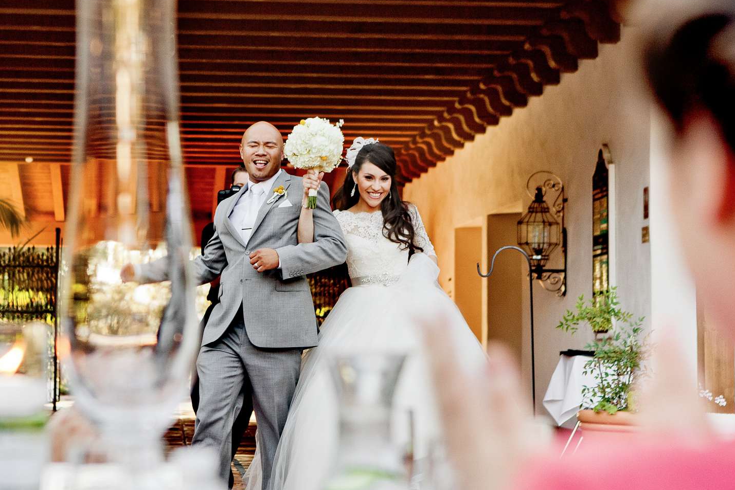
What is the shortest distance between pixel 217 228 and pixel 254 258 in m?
0.35

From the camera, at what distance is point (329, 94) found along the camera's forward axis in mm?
8331

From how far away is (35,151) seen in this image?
36.4 ft

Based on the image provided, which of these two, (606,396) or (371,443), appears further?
(606,396)

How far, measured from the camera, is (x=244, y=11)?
6106mm

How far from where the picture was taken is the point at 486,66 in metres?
7.65

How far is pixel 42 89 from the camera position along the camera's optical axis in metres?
8.10

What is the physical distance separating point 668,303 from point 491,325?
5231 mm

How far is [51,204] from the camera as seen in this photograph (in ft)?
53.5

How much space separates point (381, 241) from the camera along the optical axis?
4988mm

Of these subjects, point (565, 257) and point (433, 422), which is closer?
point (433, 422)

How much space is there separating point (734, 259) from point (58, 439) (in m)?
0.96

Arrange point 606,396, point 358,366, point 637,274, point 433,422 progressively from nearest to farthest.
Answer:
point 358,366 → point 433,422 → point 606,396 → point 637,274

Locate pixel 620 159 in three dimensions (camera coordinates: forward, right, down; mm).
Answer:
(6511, 1589, -543)

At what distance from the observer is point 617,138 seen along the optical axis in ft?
21.3

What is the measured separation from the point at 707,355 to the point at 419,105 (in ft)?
13.1

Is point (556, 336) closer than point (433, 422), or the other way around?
point (433, 422)

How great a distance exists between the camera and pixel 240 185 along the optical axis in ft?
15.7

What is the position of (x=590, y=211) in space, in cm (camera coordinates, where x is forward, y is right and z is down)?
(720, 155, -24)

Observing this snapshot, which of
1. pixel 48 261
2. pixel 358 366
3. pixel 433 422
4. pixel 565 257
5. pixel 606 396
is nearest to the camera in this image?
pixel 358 366

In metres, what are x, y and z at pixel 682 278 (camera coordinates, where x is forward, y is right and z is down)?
(5.83, 1.77, 0.19)

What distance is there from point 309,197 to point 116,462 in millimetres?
3534

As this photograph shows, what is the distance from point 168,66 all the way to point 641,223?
538cm
